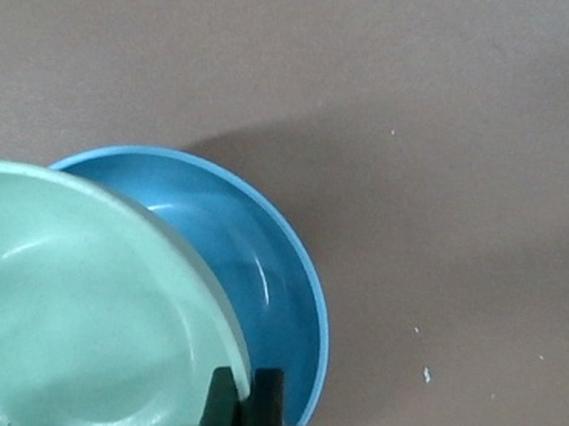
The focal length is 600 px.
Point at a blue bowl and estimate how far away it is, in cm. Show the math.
Pixel: (241, 235)
Edges: (125, 145), (326, 364)
Apparent size = sqrt((326 - 125)**2 + (364 - 145)**2) = 297 px
Real size ~ 10.2 cm
Distance from the camera = focal length * real size / apparent size = 600 * 10.2 / 297 = 20.6 cm
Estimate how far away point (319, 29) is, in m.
0.238
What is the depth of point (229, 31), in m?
0.242
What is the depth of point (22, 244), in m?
0.172
